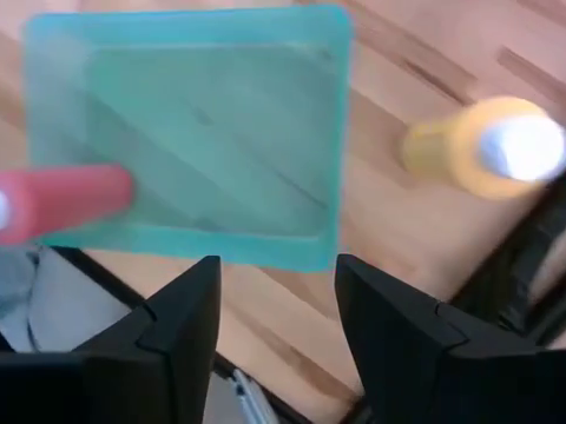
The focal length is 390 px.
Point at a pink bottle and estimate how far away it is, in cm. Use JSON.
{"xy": [20, 205], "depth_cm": 24.8}
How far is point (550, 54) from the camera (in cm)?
28.5
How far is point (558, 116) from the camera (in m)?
0.29
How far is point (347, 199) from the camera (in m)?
0.33
